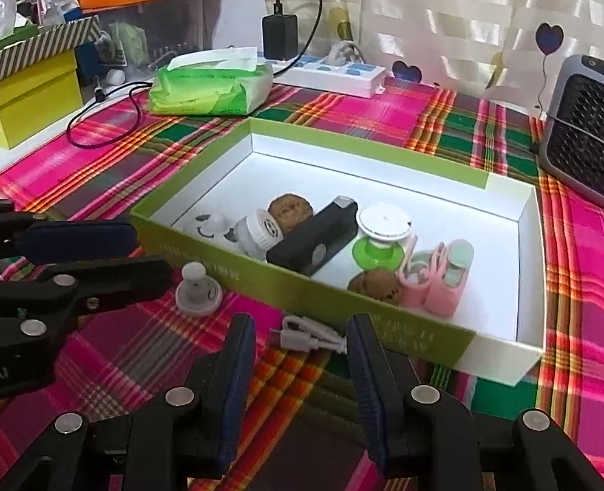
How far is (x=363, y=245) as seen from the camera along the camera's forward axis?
231 millimetres

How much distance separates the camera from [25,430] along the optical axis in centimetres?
13.8

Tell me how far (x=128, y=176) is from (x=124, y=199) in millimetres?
38

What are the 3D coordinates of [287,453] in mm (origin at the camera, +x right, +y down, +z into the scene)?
(-6, 92, 147)

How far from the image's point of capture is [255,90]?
38.0cm

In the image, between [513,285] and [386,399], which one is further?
[513,285]

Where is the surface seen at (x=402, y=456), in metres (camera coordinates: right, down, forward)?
(0.021, 0.044, 0.067)

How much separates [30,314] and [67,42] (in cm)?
48.5

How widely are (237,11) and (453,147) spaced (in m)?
0.479

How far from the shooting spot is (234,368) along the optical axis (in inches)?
3.58

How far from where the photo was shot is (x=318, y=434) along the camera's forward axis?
15.4cm

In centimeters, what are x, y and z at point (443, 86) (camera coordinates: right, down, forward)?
(21.0, -23.3, 48.9)

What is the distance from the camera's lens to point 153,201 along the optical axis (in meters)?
0.230

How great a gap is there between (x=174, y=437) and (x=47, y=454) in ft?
0.093

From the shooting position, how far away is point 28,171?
13.00 inches

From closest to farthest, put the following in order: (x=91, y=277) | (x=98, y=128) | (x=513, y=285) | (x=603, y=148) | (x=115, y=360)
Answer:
(x=91, y=277)
(x=115, y=360)
(x=513, y=285)
(x=603, y=148)
(x=98, y=128)

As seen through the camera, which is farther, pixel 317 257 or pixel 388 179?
pixel 388 179

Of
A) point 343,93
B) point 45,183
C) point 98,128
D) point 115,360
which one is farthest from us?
point 343,93

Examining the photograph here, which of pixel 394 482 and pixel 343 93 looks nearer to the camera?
pixel 394 482

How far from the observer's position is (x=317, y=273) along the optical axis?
225 mm

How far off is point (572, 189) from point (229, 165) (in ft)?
1.090

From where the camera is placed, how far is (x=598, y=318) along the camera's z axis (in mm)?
189

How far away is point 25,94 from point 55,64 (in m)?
0.062
